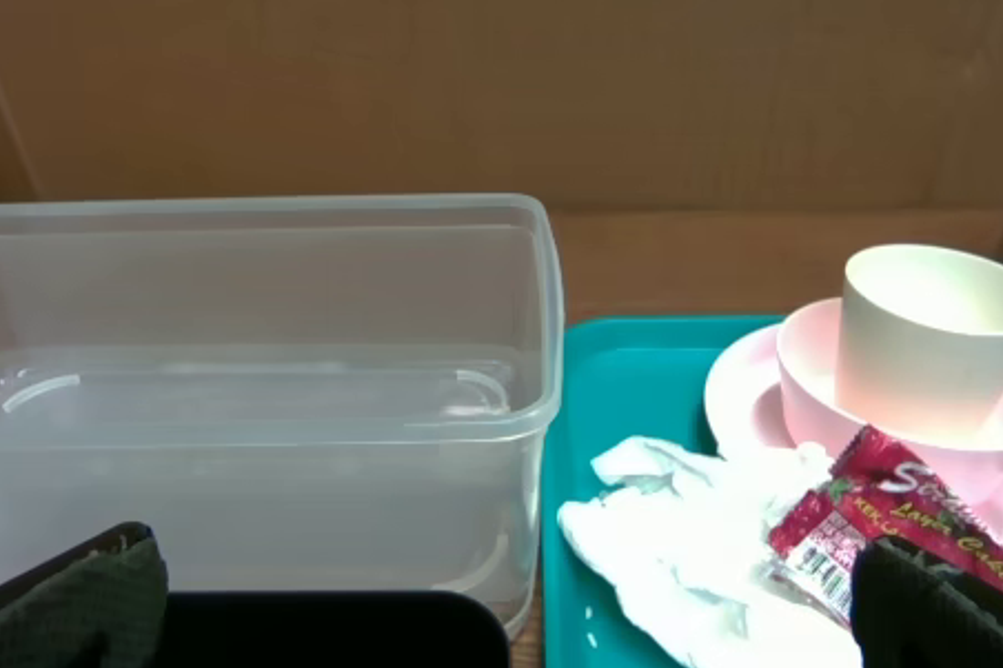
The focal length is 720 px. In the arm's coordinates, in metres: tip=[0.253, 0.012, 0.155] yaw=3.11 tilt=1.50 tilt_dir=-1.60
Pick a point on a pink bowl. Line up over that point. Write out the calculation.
Pink bowl: at (977, 469)
Going straight down, the gripper lands: below the image
Offset right in the image ~ 0.179 m
Offset up in the image ~ 0.143 m
Image right, in the arm's axes = (cos(yaw), sin(yaw)) = (cos(3.11), sin(3.11)) = (-1.000, 0.032)
Image up, in the arm's axes = (-sin(yaw), cos(yaw)) = (-0.032, -1.000)
Move = offset right * image right + offset up * image up = 0.179 * (-1.000, 0.032) + 0.143 * (-0.032, -1.000) = (-0.184, -0.137) m
Goal = tip + move = (0.253, 0.012) + (-0.184, -0.137) = (0.069, -0.125) m
Distance to move = sqrt((-0.184)**2 + (-0.137)**2) = 0.229 m
Lined up before the move (within 0.02 m)? 0.229 >= 0.02, so no
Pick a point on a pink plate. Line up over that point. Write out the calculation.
Pink plate: at (744, 380)
Going straight down, the gripper lands: below the image
Offset right in the image ~ 0.121 m
Offset up in the image ~ 0.244 m
Image right, in the arm's axes = (cos(yaw), sin(yaw)) = (cos(3.11), sin(3.11)) = (-1.000, 0.032)
Image up, in the arm's axes = (-sin(yaw), cos(yaw)) = (-0.032, -1.000)
Move = offset right * image right + offset up * image up = 0.121 * (-1.000, 0.032) + 0.244 * (-0.032, -1.000) = (-0.129, -0.240) m
Goal = tip + move = (0.253, 0.012) + (-0.129, -0.240) = (0.124, -0.228) m
Distance to move = sqrt((-0.129)**2 + (-0.240)**2) = 0.272 m
Lined up before the move (within 0.02 m)? 0.272 >= 0.02, so no
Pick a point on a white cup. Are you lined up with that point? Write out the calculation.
White cup: at (922, 373)
Going straight down, the gripper lands: below the image
Offset right in the image ~ 0.161 m
Offset up in the image ~ 0.166 m
Image right, in the arm's axes = (cos(yaw), sin(yaw)) = (cos(3.11), sin(3.11)) = (-1.000, 0.032)
Image up, in the arm's axes = (-sin(yaw), cos(yaw)) = (-0.032, -1.000)
Move = offset right * image right + offset up * image up = 0.161 * (-1.000, 0.032) + 0.166 * (-0.032, -1.000) = (-0.166, -0.161) m
Goal = tip + move = (0.253, 0.012) + (-0.166, -0.161) = (0.087, -0.149) m
Distance to move = sqrt((-0.166)**2 + (-0.161)**2) = 0.231 m
Lined up (within 0.02 m)? 0.231 >= 0.02, so no
